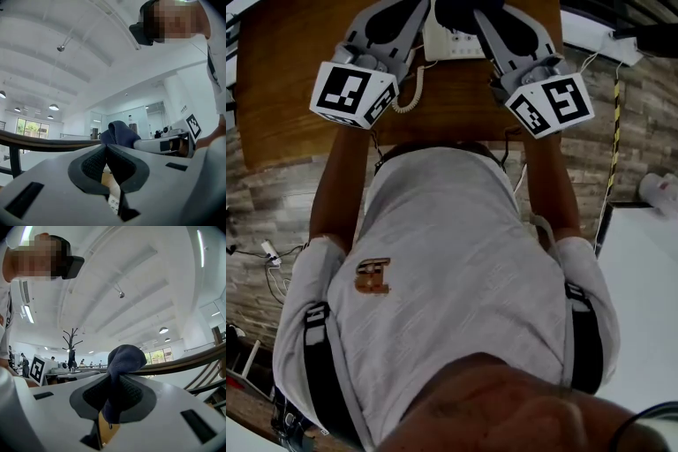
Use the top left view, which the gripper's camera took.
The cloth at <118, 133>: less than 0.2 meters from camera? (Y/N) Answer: Y
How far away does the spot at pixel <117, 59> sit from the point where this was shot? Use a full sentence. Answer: The scene depth at the spot at pixel <117, 59> is 2.71 meters.
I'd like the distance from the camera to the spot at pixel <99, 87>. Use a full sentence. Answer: The depth of the spot at pixel <99, 87> is 3.12 meters.
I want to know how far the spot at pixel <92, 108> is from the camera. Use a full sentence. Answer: From the lens, the spot at pixel <92, 108> is about 3.65 meters away.
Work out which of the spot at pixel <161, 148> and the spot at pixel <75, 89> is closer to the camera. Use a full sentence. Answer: Of the spot at pixel <161, 148> and the spot at pixel <75, 89>, nearest the camera position is the spot at pixel <161, 148>.
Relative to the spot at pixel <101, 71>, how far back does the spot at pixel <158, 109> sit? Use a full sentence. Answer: The offset in depth of the spot at pixel <158, 109> relative to the spot at pixel <101, 71> is 0.81 meters.
